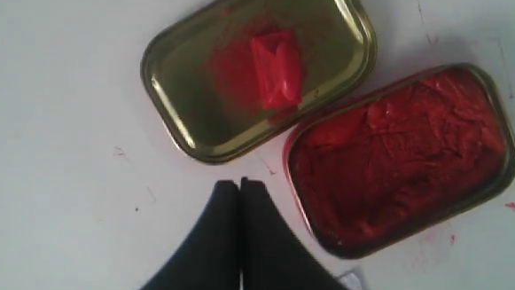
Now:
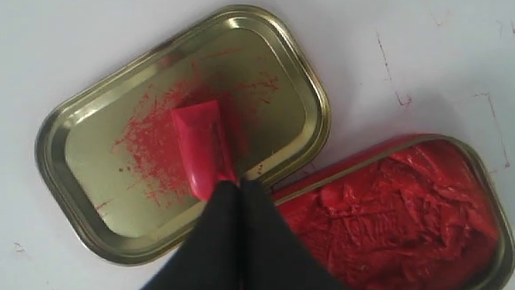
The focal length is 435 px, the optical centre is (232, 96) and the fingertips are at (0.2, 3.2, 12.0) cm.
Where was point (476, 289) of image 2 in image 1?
[485, 191]
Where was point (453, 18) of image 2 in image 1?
out of view
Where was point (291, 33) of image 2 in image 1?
out of view
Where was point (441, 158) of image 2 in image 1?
[462, 84]
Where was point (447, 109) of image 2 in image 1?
[466, 48]
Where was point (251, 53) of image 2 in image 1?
out of view
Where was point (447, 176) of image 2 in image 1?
[465, 99]
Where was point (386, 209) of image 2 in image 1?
[415, 129]
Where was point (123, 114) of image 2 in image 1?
[208, 43]
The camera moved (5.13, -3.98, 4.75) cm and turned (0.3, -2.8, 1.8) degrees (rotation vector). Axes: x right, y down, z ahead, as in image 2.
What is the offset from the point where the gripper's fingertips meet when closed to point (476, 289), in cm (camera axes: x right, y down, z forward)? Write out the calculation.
In image 1: (485, 191)
Lens distortion: small
Corrected for the turn = (485, 191) rotated by (-0.3, 2.8, -1.8) degrees = (518, 188)
Parallax in y = 188 - 289 = -101 px
Pixels from centre = 188 - 96 = 92 px
Depth = (focal length × move down - pixels from centre × move ahead) / parallax = (435 × (-3.98) - 92 × 4.75) / (-101) = (-1731.3 - 437) / (-101) = -2168.3 / (-101) = 21.5 cm
Right of the camera ≈ 11.9 cm
Down from the camera ≈ 9.4 cm
From the fingertips = (right, down, depth) - fingertips = (11.9, 9.4, 21.5) - (0.2, 3.2, 12.0) = (11.7, 6.2, 9.5) cm
Between the fingers? no
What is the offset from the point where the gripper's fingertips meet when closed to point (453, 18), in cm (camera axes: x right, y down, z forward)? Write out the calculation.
In image 1: out of view, so can't triangulate
Depth by eye ≈ 22.5 cm
Right of the camera = (x - centre x) × depth / focal length = (453 - 232) × 22.5 / 435 = 11.4 cm
Down from the camera = (y - centre y) × depth / focal length = (18 - 96) × 22.5 / 435 = -4.0 cm
From the fingertips = (right, down, depth) - fingertips = (11.4, -4.0, 22.5) - (0.2, 3.2, 12.0) = (11.2, -7.2, 10.5) cm
Between the fingers? no
